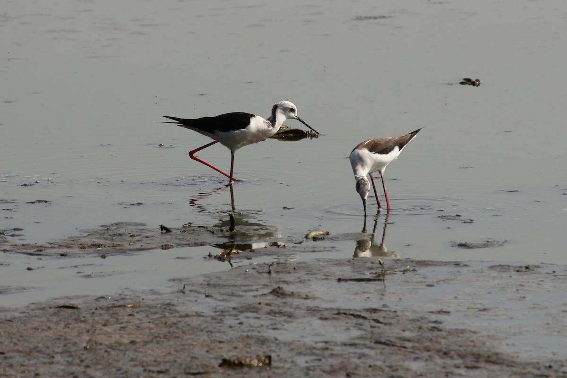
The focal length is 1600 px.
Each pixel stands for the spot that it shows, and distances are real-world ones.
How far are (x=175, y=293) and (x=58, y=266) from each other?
1.84m

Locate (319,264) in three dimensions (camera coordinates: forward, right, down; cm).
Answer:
(1261, 29, 60)

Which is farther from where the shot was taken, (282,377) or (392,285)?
(392,285)

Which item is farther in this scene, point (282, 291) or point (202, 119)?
point (202, 119)

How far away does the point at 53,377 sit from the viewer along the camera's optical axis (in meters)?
8.40

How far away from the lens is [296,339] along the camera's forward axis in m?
9.38

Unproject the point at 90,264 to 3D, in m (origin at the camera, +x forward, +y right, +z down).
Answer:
(13.02, -1.57, 0.61)

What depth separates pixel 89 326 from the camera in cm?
987

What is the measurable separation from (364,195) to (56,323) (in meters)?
7.10

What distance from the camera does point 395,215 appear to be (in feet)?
54.1

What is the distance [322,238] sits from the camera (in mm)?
14508

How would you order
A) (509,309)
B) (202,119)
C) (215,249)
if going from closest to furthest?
(509,309) < (215,249) < (202,119)

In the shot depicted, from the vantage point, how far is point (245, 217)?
16391 millimetres

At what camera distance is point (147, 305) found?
10.7m

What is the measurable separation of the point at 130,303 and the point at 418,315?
6.62 ft

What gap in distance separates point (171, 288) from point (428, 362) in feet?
11.2

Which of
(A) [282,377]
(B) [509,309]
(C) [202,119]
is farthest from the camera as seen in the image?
(C) [202,119]

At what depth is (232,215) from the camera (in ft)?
49.4

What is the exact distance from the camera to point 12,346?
9.25m

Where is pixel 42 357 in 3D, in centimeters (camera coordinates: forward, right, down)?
(892, -135, 94)

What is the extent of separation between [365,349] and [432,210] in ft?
24.7

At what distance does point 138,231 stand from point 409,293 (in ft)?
14.6

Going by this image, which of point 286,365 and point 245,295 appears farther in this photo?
point 245,295
